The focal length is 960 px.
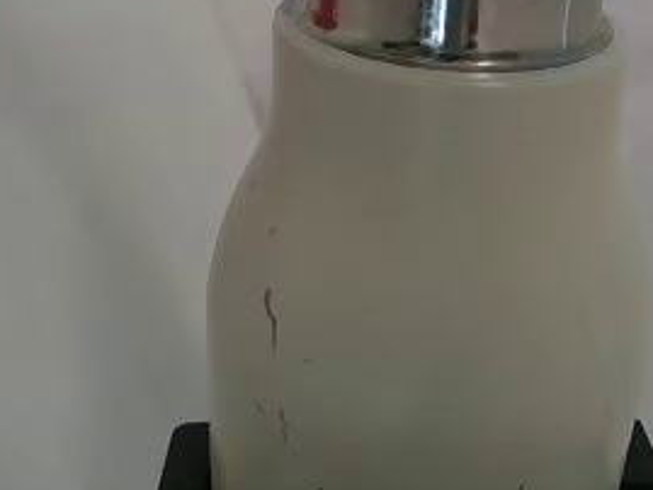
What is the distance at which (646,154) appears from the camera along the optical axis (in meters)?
0.414

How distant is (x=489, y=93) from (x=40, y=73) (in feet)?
0.858

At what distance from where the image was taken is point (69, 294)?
0.315 metres

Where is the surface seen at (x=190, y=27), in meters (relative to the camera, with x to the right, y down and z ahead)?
(-0.064, -0.104, 0.448)

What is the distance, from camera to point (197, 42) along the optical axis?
17.73 inches

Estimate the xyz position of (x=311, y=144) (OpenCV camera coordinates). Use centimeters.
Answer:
(-0.2, -1.3, 11.8)

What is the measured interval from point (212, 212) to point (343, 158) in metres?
0.301

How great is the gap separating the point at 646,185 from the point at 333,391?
32.6 cm

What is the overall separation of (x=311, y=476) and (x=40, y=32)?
0.258 meters

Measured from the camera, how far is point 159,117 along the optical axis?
0.398 meters

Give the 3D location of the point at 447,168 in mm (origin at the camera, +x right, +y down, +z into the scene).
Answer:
(14, -9, 111)

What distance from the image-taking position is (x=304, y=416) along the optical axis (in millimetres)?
129

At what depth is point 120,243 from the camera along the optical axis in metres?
0.348

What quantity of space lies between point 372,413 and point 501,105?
0.043m

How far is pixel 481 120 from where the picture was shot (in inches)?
4.28

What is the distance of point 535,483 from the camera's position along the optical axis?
13.2 centimetres

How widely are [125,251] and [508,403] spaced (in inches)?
9.63

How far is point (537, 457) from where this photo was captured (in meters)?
0.130
